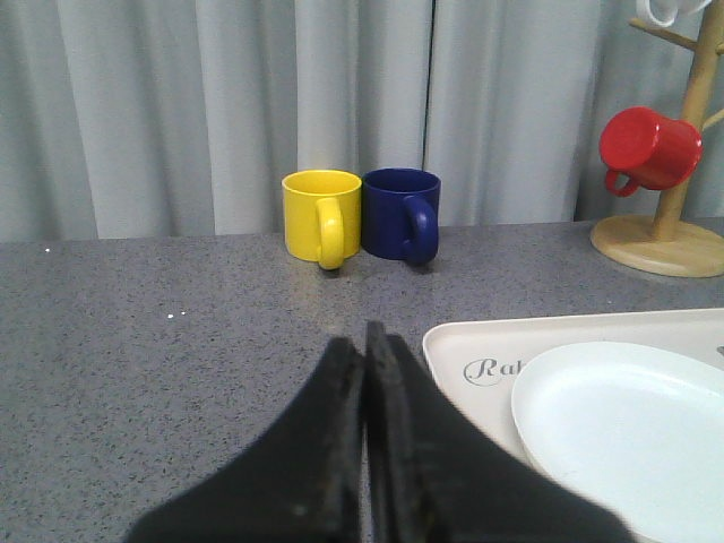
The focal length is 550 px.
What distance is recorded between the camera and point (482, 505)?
61mm

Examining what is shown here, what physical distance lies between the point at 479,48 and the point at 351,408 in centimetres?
60.2

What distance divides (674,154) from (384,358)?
0.54 m

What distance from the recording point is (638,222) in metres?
0.69

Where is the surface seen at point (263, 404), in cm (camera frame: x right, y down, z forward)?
(-7.3, 11.5, 40.5)

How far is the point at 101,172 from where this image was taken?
63.5cm

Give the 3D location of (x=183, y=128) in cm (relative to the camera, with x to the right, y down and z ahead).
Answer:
(-21.1, -13.9, 65.6)

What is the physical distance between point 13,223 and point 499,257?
57.3 centimetres

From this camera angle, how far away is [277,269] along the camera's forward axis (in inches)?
23.48

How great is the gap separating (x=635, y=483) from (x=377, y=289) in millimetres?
285

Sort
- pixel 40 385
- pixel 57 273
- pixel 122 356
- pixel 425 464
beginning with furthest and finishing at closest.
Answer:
pixel 57 273
pixel 122 356
pixel 40 385
pixel 425 464

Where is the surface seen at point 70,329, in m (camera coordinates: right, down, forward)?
(-0.257, 0.073, 0.492)

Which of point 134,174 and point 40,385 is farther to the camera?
point 134,174

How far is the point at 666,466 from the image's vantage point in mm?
352

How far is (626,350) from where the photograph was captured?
0.44m

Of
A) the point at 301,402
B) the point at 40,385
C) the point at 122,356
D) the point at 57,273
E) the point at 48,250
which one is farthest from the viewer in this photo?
the point at 48,250

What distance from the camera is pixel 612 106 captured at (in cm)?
68.6

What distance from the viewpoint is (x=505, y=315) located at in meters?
0.52

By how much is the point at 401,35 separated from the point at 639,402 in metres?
0.42

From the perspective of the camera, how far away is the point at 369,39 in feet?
2.04

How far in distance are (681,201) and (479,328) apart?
31.3 centimetres

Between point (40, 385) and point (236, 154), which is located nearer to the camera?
point (40, 385)

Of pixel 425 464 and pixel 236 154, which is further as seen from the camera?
pixel 236 154
